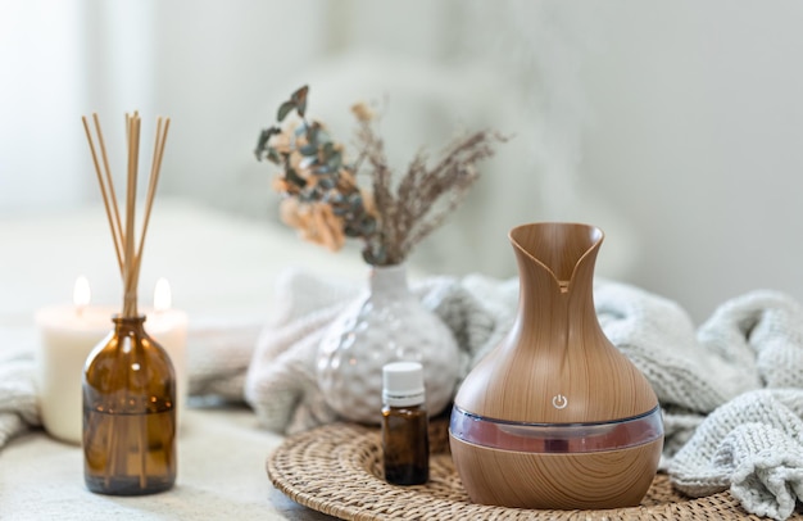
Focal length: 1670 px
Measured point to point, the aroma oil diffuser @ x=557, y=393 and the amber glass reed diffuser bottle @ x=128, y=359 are 24.3 centimetres apart.
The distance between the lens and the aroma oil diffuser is 82.1 centimetres.
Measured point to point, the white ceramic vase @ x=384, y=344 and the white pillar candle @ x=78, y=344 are 18.5 centimetres apart.
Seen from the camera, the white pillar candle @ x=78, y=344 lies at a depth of 100.2 centimetres.
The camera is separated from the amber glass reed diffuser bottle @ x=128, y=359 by 91.0 centimetres.
